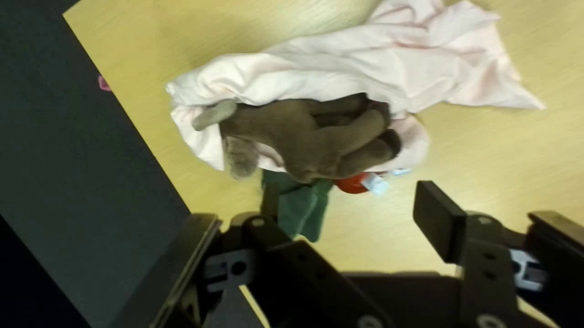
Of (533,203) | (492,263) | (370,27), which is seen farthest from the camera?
(533,203)

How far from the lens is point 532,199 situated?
1.386 ft

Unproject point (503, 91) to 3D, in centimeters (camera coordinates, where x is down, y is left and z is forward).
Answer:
(-8.5, -24.1, 38.6)

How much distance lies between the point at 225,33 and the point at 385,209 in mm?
309

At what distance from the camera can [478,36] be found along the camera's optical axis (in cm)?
37.1

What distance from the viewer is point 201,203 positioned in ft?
1.65

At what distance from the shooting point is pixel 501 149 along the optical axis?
409 millimetres

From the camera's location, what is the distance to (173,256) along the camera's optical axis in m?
0.10

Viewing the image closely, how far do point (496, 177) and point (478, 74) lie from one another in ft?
0.43

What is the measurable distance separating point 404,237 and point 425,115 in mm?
172

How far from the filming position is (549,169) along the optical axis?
407 mm

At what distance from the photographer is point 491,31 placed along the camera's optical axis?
367 mm

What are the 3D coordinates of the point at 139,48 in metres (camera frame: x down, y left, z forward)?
(-0.153, 0.202, 0.438)

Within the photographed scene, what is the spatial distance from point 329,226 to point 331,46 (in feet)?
0.80

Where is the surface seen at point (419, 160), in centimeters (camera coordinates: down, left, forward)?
(-0.7, -15.3, 40.9)

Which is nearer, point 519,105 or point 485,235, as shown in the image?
point 485,235

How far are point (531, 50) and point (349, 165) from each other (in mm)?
250

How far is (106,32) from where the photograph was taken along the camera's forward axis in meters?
0.44

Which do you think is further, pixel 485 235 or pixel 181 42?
pixel 181 42

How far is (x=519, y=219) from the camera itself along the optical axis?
43.4 centimetres

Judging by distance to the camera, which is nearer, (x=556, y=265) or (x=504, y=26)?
(x=556, y=265)

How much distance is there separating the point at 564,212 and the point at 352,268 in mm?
279

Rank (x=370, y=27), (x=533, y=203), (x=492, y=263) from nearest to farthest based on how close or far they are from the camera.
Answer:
(x=492, y=263) < (x=370, y=27) < (x=533, y=203)
